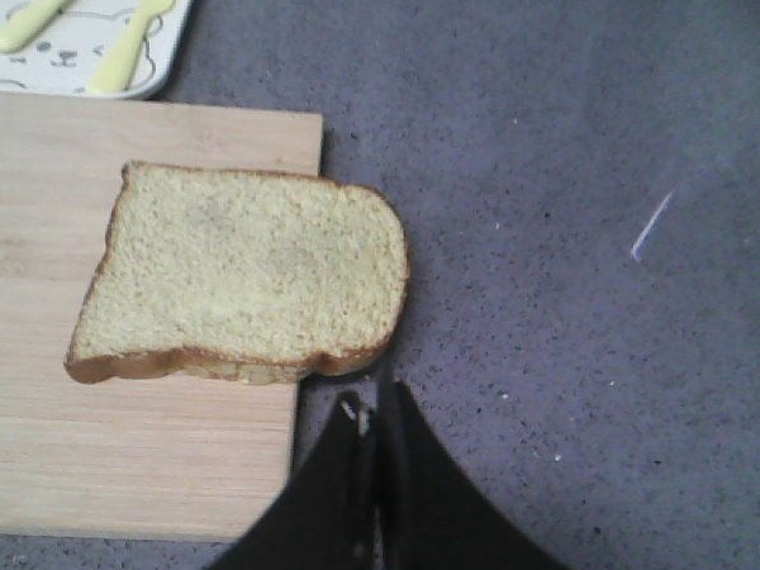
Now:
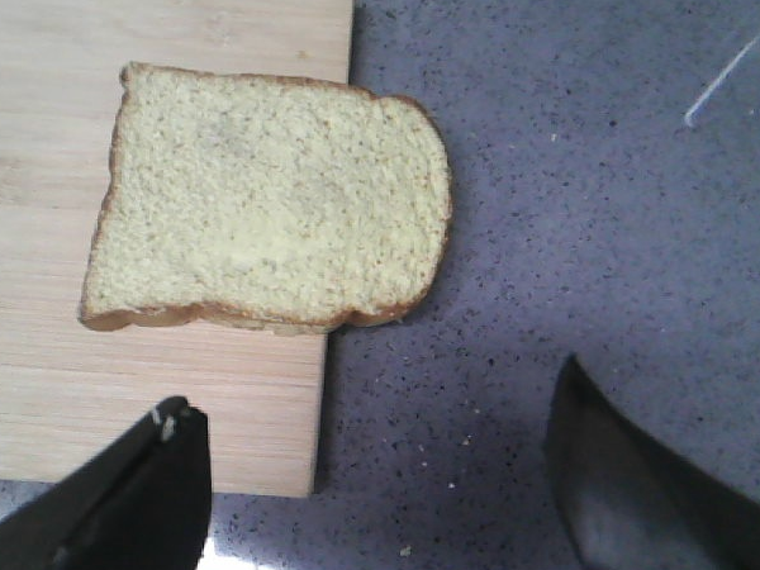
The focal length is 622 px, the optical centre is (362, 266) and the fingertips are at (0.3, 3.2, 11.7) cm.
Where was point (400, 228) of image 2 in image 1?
[363, 285]
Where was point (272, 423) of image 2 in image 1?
[244, 465]
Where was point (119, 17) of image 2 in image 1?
[124, 133]
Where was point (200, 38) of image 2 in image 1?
[192, 149]
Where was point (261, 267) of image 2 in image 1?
[238, 318]
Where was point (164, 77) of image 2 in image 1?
[159, 171]
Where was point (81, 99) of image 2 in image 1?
[85, 193]
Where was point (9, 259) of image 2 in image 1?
[4, 322]
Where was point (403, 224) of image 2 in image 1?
[366, 283]
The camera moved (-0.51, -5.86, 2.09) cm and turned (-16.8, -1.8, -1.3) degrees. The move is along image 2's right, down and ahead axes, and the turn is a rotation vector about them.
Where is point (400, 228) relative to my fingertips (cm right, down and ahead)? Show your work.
In image 1: (363, 285)
Lens distortion: small
Corrected for the turn = (363, 285) rotated by (16.8, 1.8, 1.3) degrees = (385, 99)
Parallax in y = 99 - 228 = -129 px
Pixels from centre = 99 - 266 = -167 px
Depth = (focal length · move down - pixels from centre · move ahead) / parallax = (622 · (-5.86) - (-167) · 2.09) / (-129) = (-3644.92 - (-349.03)) / (-129) = -3295.89 / (-129) = 25.5 cm
Right of the camera = (x - centre x) · depth / focal length = (400 - 362) · 25.5 / 622 = 1.6 cm
Down from the camera = (y - centre y) · depth / focal length = (228 - 266) · 25.5 / 622 = -1.6 cm
Offset = (right, down, depth) - fingertips = (1.6, -1.6, 25.5) - (0.3, 3.2, 11.7) = (1.3, -4.8, 13.8) cm
If I closed now, would that point be between the fingertips? no
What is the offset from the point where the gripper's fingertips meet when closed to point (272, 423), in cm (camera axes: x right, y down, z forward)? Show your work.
In image 1: (244, 465)
Lens distortion: small
Corrected for the turn = (244, 465) rotated by (16.8, 1.8, 1.3) degrees = (267, 273)
Parallax in y = 273 - 423 = -150 px
Pixels from centre = 273 - 266 = 7 px
Depth = (focal length · move down - pixels from centre · move ahead) / parallax = (622 · (-5.86) - 7 · 2.09) / (-150) = (-3644.92 - 14.63) / (-150) = -3659.55 / (-150) = 24.4 cm
Right of the camera = (x - centre x) · depth / focal length = (272 - 362) · 24.4 / 622 = -3.5 cm
Down from the camera = (y - centre y) · depth / focal length = (423 - 266) · 24.4 / 622 = 6.2 cm
Offset = (right, down, depth) - fingertips = (-3.5, 6.2, 24.4) - (0.3, 3.2, 11.7) = (-3.8, 3.0, 12.7) cm
If I closed now, would that point be between the fingertips? no
